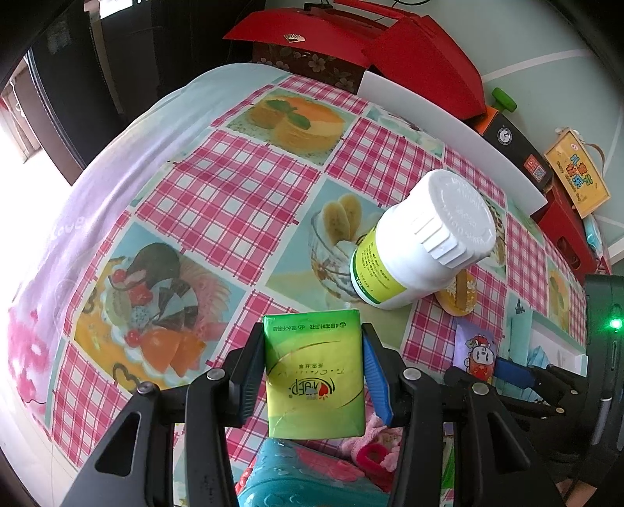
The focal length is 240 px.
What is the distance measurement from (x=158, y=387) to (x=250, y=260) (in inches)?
4.52

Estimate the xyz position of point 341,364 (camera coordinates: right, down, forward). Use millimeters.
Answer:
(14, 43, 101)

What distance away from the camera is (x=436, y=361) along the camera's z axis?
16.8cm

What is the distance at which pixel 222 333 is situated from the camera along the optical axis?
150 mm

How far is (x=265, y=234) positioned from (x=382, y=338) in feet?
0.388

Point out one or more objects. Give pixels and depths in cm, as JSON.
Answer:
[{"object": "desk", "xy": [234, 195], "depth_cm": 18.3}, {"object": "green tissue pack", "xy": [314, 374], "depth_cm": 10.0}]

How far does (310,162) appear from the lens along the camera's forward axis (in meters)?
0.211

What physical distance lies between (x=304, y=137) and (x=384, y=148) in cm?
9.2

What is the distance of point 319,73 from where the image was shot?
0.396m

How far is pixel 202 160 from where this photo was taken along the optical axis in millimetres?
189

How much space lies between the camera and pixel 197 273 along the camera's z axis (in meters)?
0.158

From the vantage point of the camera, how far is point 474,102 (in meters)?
0.234

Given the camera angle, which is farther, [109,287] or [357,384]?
[109,287]

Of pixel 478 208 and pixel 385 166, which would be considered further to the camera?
pixel 385 166

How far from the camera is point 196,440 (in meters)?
0.047

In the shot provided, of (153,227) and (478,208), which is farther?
(153,227)

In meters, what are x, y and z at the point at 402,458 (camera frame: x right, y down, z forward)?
(0.025, 0.051, 0.045)

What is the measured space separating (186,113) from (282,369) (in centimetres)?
28.4
